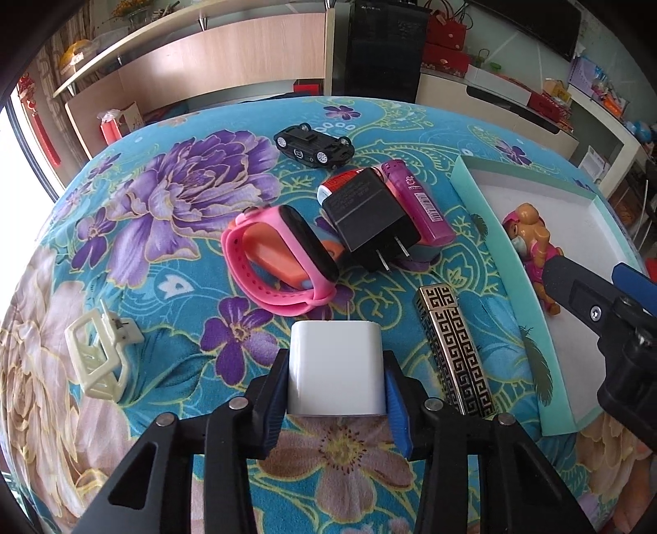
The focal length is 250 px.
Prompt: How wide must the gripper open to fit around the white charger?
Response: 0.040 m.

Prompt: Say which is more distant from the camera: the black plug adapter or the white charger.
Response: The black plug adapter.

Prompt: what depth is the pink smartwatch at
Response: 0.112 m.

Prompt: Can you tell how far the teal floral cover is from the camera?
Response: 0.162 m.

